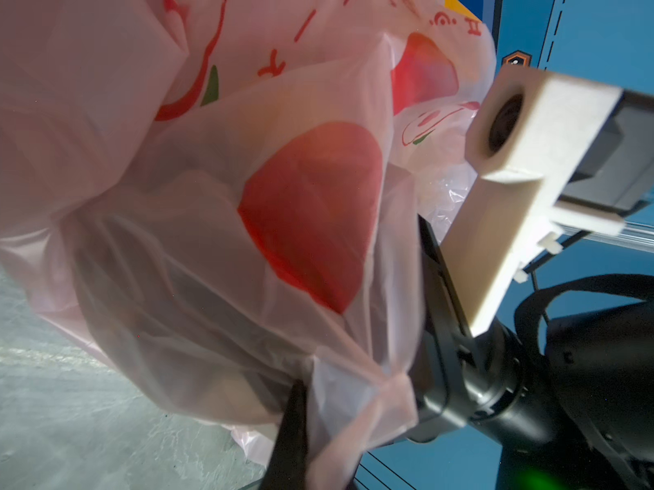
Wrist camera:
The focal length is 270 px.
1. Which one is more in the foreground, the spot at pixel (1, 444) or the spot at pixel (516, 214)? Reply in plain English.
It looks like the spot at pixel (516, 214) is nearer.
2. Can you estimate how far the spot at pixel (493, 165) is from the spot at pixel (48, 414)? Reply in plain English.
Just about 24.2 cm.
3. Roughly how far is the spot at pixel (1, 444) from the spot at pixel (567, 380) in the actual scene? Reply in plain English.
About 28.3 cm.
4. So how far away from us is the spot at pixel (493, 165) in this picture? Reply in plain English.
Roughly 8.9 cm from the viewpoint.
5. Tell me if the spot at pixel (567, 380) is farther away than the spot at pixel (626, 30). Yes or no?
No
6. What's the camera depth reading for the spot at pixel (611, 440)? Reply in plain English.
Roughly 12.5 cm.
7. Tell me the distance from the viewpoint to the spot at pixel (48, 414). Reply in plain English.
Depth: 14.4 cm.
